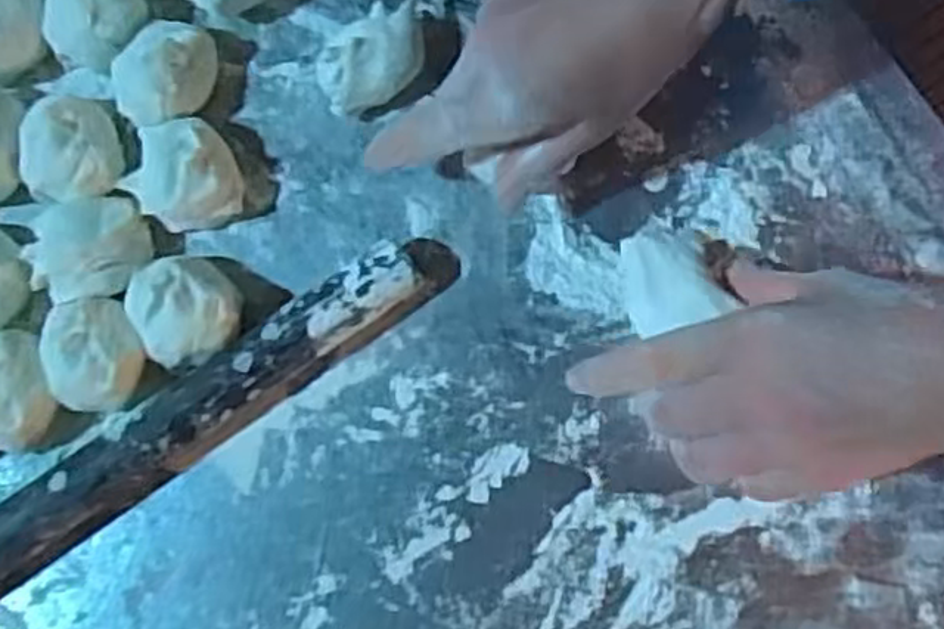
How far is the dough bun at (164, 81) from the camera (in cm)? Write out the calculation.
Endpoints: (110, 73), (219, 73)
Real size: about 5.2 cm
Size in the image = 219 - 110 = 109 px
Focal length: about 990 px
Distance = focal length * real size / size in the image = 990 * 5.2 / 109 = 47.2 cm
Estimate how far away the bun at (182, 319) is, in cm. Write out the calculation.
Endpoints: (124, 309), (242, 309)
Real size: about 5.4 cm
Size in the image = 242 - 124 = 118 px
Distance = focal length * real size / size in the image = 990 * 5.4 / 118 = 45.3 cm
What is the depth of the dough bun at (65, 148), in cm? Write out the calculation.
Endpoints: (18, 148), (123, 148)
Real size: about 5.0 cm
Size in the image = 123 - 18 = 105 px
Distance = focal length * real size / size in the image = 990 * 5.0 / 105 = 47.1 cm
